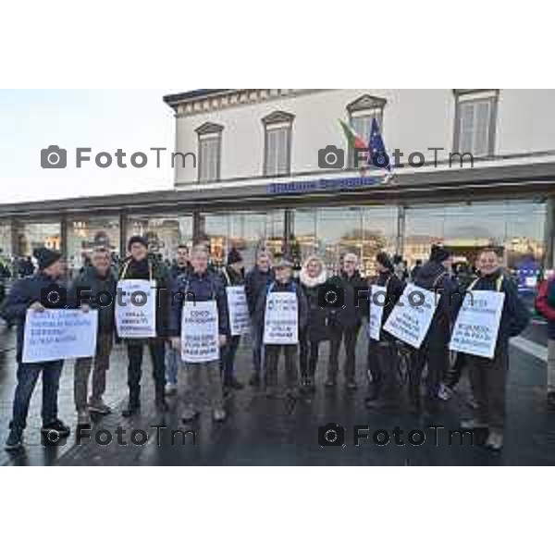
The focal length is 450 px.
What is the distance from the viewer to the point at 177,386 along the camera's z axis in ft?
20.4

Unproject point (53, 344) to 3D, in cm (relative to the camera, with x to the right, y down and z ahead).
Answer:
(-212, 63, 429)

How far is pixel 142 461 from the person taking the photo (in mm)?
4004

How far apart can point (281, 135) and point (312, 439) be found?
20.2m

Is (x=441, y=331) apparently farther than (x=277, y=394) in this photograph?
No

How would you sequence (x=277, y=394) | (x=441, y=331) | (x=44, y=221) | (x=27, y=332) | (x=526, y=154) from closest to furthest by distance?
(x=27, y=332) → (x=441, y=331) → (x=277, y=394) → (x=526, y=154) → (x=44, y=221)

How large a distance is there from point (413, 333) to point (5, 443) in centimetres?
424

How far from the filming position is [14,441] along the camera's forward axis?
4.10 meters

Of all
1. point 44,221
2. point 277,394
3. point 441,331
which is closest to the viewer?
point 441,331

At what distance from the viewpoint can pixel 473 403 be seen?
18.9ft

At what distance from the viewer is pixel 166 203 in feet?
53.8

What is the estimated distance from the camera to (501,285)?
443cm

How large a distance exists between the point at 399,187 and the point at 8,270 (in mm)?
11551

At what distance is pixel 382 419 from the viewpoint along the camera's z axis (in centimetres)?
518

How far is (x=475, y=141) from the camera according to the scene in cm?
1812

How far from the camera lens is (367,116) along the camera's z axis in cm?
2009

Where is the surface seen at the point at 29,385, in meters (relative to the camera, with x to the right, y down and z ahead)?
(-2.29, 0.99, 4.18)

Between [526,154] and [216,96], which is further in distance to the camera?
[216,96]

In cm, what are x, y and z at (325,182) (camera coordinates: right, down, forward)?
(142, -283, 1353)

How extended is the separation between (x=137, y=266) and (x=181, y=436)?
1.89m

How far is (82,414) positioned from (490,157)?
17.7 m

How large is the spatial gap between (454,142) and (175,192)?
446 inches

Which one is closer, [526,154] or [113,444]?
[113,444]
